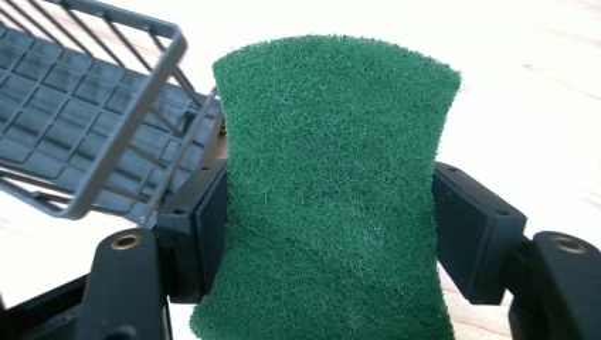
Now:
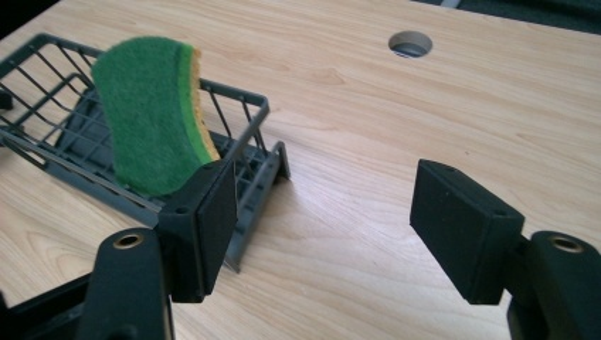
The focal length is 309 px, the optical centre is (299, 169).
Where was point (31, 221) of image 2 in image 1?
out of view
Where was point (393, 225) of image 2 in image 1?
hidden
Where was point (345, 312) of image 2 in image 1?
hidden
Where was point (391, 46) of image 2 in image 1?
out of view
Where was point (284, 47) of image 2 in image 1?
out of view
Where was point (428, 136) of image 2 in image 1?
hidden
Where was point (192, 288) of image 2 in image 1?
on the gripper
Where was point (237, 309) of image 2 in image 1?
hidden
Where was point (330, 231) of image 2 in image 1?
hidden
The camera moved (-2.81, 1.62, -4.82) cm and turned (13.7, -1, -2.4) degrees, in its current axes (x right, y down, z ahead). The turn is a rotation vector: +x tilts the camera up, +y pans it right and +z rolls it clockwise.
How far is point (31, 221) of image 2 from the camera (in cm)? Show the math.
Match in image 1: out of view, so can't triangulate
Depth by eye ≈ 28.4 cm
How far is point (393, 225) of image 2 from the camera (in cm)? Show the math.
Match in image 1: hidden, so can't triangulate
Depth by eye ≈ 24.7 cm
